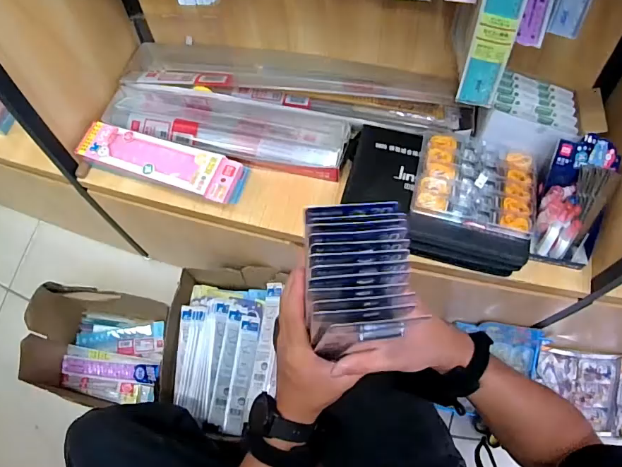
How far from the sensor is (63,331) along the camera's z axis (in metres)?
0.898

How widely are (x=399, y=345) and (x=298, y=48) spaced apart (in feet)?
1.794

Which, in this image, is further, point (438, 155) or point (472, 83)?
point (438, 155)

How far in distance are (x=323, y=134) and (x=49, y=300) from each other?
68.4cm

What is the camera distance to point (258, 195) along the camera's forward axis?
25.90 inches

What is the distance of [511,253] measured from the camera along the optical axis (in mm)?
562

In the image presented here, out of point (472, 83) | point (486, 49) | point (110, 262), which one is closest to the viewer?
point (486, 49)

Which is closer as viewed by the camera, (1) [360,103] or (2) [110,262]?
(1) [360,103]

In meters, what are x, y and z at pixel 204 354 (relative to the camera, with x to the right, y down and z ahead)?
(-0.195, 0.231, 0.782)

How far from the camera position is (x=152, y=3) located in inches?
25.66

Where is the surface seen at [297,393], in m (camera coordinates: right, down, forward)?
(-0.010, 0.149, 0.387)

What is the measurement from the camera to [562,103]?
1.852 feet

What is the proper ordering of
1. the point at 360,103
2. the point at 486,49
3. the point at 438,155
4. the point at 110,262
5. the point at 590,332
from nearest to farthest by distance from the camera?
1. the point at 486,49
2. the point at 438,155
3. the point at 360,103
4. the point at 590,332
5. the point at 110,262

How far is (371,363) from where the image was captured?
0.359m

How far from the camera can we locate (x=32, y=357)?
2.537 feet

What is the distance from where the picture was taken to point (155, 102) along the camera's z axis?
0.703 meters

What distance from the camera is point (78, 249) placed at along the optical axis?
3.499 ft

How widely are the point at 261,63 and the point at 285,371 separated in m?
0.574

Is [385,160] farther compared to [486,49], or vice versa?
[385,160]

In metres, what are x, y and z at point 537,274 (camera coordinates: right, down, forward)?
(0.347, 0.071, 0.603)

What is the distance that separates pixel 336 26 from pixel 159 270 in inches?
30.08

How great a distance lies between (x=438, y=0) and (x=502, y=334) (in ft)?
2.189

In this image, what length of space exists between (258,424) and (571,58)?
0.654 meters
